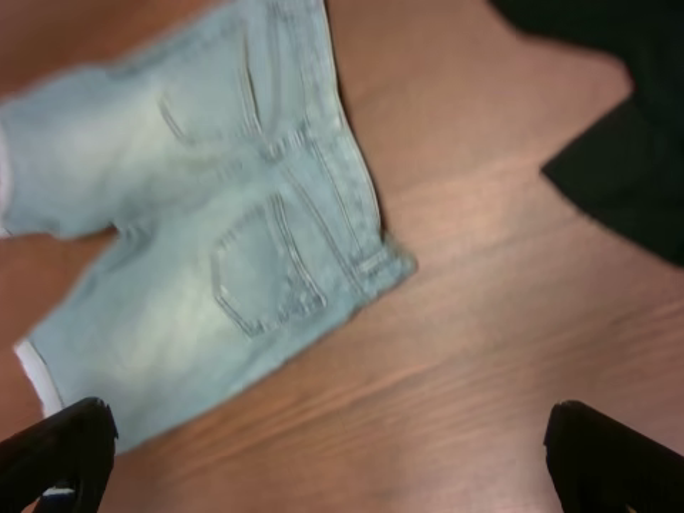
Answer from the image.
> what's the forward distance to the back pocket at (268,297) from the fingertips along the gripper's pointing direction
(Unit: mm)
Roughly 374 millimeters ahead of the tips.
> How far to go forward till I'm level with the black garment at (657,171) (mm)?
Around 301 millimeters forward.
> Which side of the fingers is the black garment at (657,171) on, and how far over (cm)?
It comes to 26.8 centimeters right.
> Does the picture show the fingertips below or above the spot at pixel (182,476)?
In the picture, the fingertips are above the spot at pixel (182,476).
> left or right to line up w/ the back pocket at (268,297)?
Left for the back pocket at (268,297).
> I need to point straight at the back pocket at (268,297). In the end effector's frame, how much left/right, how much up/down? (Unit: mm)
Go 70 millimeters left and 184 millimeters down.
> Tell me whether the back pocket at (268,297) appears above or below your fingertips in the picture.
In the picture, the back pocket at (268,297) is above the fingertips.
